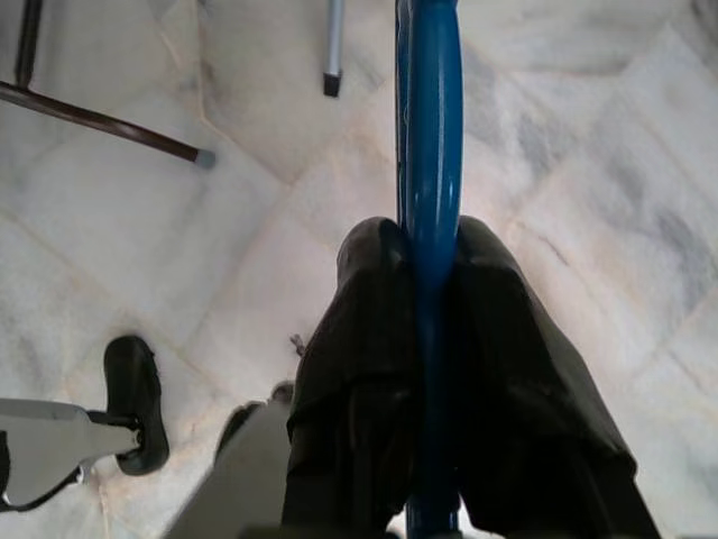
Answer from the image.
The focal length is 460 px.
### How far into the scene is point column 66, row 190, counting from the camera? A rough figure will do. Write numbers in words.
Six hundred thirty-six millimetres.

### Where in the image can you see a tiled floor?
column 583, row 191

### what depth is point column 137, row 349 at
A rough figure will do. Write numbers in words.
Six hundred thirty-four millimetres.

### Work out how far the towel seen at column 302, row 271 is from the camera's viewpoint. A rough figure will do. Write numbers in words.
Can't see any towel.

